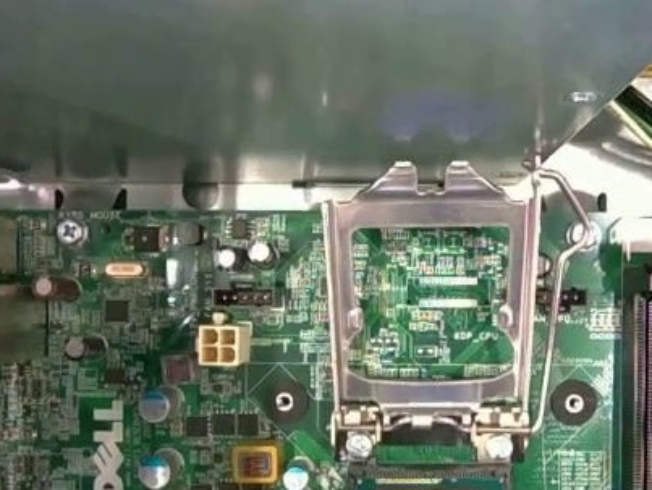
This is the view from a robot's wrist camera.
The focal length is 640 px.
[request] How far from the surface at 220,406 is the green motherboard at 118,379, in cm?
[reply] Around 2.8 cm.
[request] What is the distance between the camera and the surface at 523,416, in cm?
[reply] Around 15.6 cm.
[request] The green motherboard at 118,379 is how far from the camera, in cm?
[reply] Around 17.1 cm.
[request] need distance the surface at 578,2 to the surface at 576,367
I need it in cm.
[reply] Around 11.5 cm.
